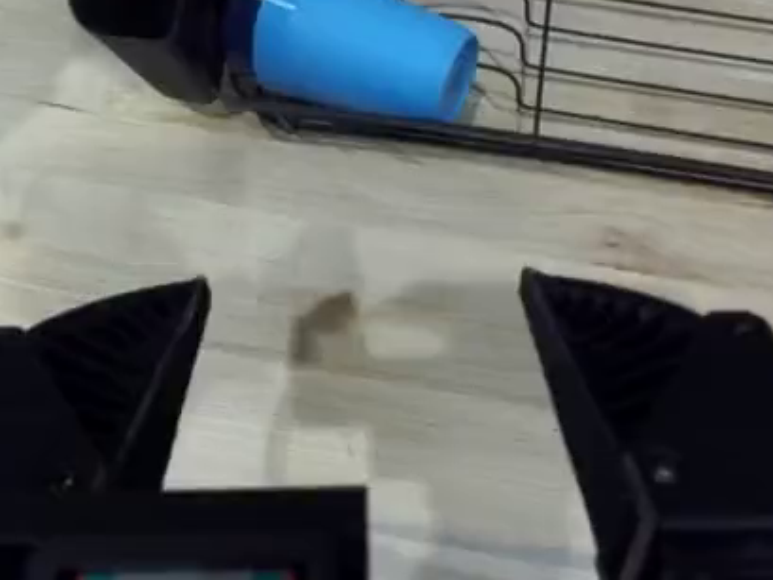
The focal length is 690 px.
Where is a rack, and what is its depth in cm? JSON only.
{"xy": [698, 40], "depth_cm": 45.1}
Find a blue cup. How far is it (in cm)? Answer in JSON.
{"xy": [341, 48], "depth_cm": 34.7}
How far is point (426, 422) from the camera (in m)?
0.418
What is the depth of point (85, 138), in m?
0.445
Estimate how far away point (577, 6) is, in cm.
45.5
